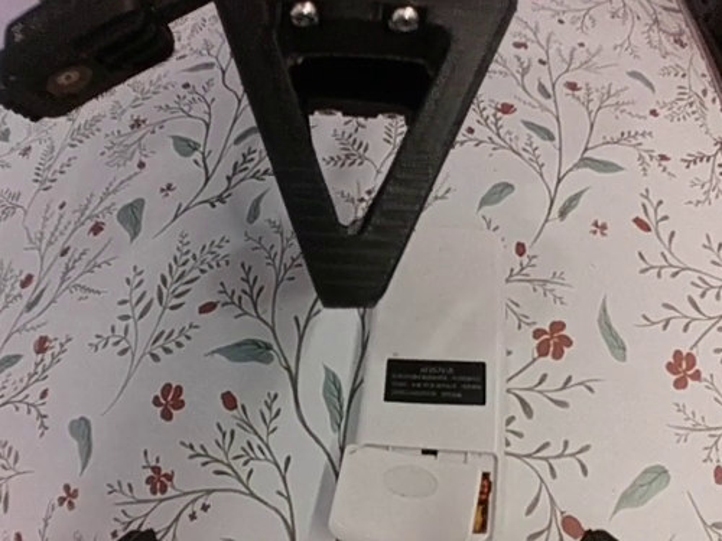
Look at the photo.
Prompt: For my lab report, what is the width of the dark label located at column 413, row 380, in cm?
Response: For the dark label located at column 413, row 380, the width is 1.6 cm.

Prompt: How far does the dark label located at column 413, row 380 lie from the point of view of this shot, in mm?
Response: The depth of the dark label located at column 413, row 380 is 179 mm.

